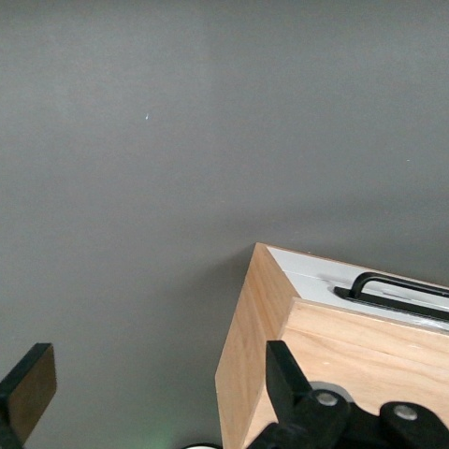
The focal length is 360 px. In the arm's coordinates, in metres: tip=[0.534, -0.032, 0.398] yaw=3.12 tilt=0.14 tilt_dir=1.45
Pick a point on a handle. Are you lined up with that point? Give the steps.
Handle: at (369, 276)
Where the gripper would land: (181, 209)
Error right in the image ≈ 0.223 m
Error up in the image ≈ -0.054 m
Image right, in the arm's axes = (cos(yaw), sin(yaw)) = (cos(3.12), sin(3.12)) = (-1.000, 0.022)
Image up, in the arm's axes = (-sin(yaw), cos(yaw)) = (-0.022, -1.000)
Move = error right × image right + error up × image up = 0.223 × (-1.000, 0.022) + (-0.054) × (-0.022, -1.000) = (-0.222, 0.059) m
Goal = tip + move = (0.534, -0.032) + (-0.222, 0.059) = (0.312, 0.027) m
Distance to move = √((-0.222)² + 0.059²) = 0.230 m
Lined up (within 0.02 m)? 0.230 ≥ 0.02, so no
